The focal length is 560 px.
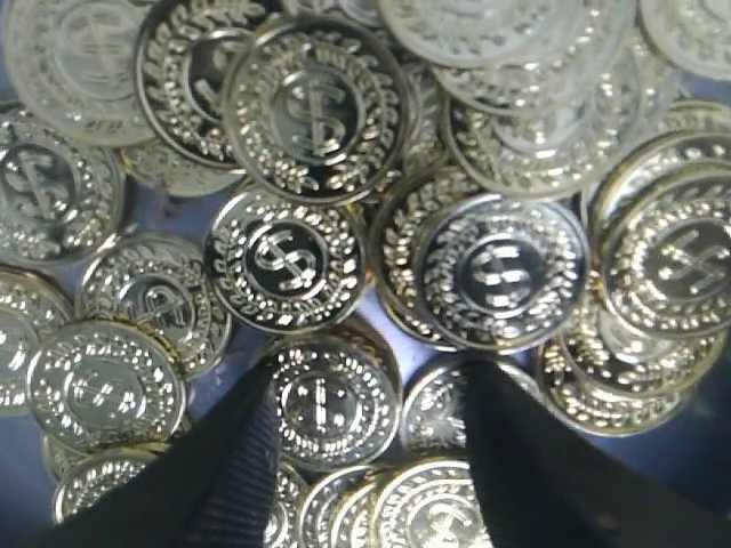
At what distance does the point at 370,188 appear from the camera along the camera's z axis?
10.3cm

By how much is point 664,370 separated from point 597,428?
18 mm

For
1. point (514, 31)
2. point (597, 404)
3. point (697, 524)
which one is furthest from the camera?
point (597, 404)

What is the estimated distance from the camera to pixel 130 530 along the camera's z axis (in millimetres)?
65

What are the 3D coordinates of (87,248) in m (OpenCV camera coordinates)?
(-0.054, -0.001, 0.111)

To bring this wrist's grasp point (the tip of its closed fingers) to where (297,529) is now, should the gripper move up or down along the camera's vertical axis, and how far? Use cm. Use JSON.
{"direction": "down", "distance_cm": 2.8}

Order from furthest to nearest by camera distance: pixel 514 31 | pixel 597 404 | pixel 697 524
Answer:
1. pixel 597 404
2. pixel 514 31
3. pixel 697 524

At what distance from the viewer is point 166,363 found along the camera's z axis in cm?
11.8

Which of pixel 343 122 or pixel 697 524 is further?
pixel 343 122

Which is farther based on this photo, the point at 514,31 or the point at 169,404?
the point at 169,404

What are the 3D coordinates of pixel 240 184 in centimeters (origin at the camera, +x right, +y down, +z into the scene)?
(-2.3, -1.3, 10.5)

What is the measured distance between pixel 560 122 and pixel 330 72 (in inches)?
1.59

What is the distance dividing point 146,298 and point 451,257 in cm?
6.1

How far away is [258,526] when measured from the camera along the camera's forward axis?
10.1 centimetres

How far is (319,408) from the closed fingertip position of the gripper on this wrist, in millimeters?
11

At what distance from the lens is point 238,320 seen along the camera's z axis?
0.373 feet

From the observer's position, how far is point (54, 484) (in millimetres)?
127

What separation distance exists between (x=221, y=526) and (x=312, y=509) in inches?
1.94

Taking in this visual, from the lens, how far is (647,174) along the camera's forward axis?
0.100m

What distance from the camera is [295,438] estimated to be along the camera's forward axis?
12.0 cm

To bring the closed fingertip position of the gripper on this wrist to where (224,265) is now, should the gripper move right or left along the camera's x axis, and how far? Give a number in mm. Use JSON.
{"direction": "left", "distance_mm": 29}

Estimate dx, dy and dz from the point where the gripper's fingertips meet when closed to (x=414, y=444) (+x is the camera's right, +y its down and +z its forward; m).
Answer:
(0.009, 0.008, 0.001)

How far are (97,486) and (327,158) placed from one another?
86 mm

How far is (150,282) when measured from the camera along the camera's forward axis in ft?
0.370

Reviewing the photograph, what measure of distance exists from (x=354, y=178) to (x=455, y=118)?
2.1 cm

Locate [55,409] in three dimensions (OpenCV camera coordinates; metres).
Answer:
(-0.065, 0.033, 0.121)

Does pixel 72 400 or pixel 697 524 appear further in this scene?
pixel 72 400
